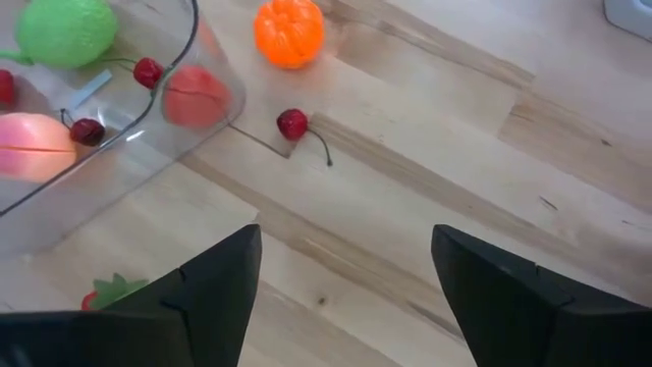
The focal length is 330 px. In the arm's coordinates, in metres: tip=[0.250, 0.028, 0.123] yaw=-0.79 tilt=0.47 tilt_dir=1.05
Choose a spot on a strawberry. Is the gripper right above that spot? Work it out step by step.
Strawberry: pixel (107, 292)
Spot straight below the gripper: (365, 226)
Offset right in the image ≈ -0.186 m
Offset up in the image ≈ -0.048 m
Image right, in the arm's axes = (cos(yaw), sin(yaw)) = (cos(-0.79), sin(-0.79)) = (0.704, -0.710)
Image up, in the arm's axes = (-sin(yaw), cos(yaw)) = (0.710, 0.704)
Move = offset right × image right + offset up × image up = -0.186 × (0.704, -0.710) + (-0.048) × (0.710, 0.704) = (-0.165, 0.098) m
Target = tip + move = (0.250, 0.028) + (-0.165, 0.098) = (0.085, 0.126) m
Length of the move = √((-0.165)² + 0.098²) = 0.192 m
Lined up (within 0.02 m)? 0.192 ≥ 0.02, so no
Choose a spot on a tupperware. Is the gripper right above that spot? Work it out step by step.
Tupperware: pixel (153, 153)
Spot straight below the gripper: (365, 226)
Offset right in the image ≈ -0.169 m
Offset up in the image ≈ 0.056 m
Image right, in the arm's axes = (cos(yaw), sin(yaw)) = (cos(-0.79), sin(-0.79)) = (0.704, -0.710)
Image up, in the arm's axes = (-sin(yaw), cos(yaw)) = (0.710, 0.704)
Move = offset right × image right + offset up × image up = -0.169 × (0.704, -0.710) + 0.056 × (0.710, 0.704) = (-0.079, 0.159) m
Target = tip + move = (0.250, 0.028) + (-0.079, 0.159) = (0.171, 0.187) m
Length of the move = √((-0.079)² + 0.159²) = 0.178 m
Lined up (within 0.02 m)? 0.178 ≥ 0.02, so no
